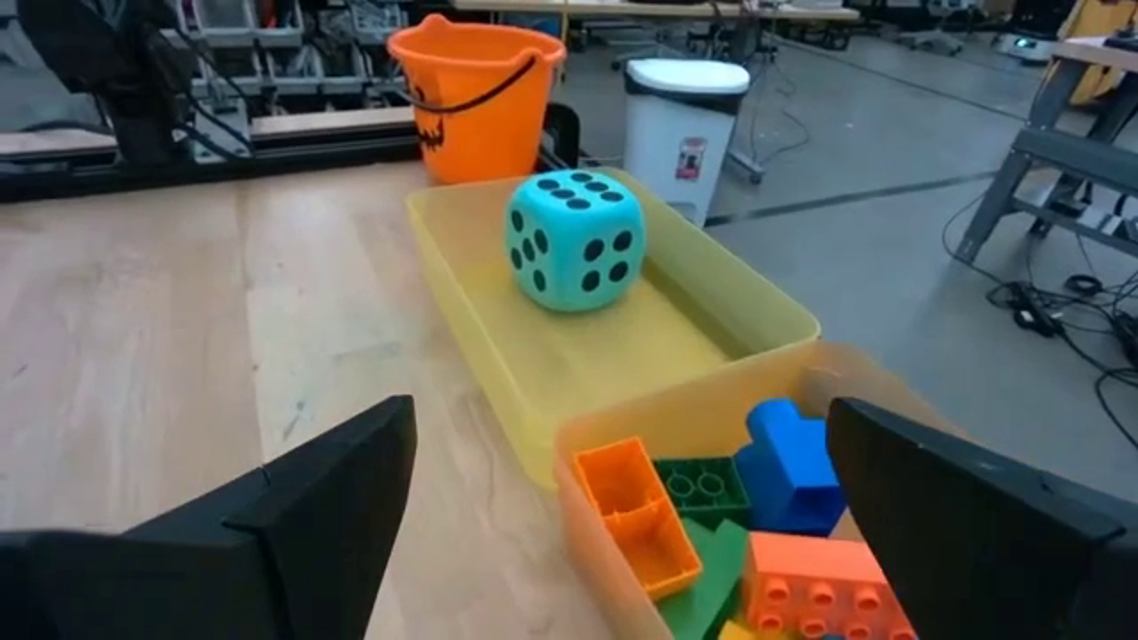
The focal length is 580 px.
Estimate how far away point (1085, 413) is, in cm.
164.9
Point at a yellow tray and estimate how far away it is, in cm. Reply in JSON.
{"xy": [559, 363], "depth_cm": 38.9}
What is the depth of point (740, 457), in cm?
29.7
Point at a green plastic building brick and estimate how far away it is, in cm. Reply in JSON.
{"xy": [701, 479], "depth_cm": 29.4}
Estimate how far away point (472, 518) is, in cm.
29.2
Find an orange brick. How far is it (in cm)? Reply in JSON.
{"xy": [815, 585], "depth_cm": 21.1}
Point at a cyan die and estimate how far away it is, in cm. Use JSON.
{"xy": [575, 216], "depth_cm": 38.8}
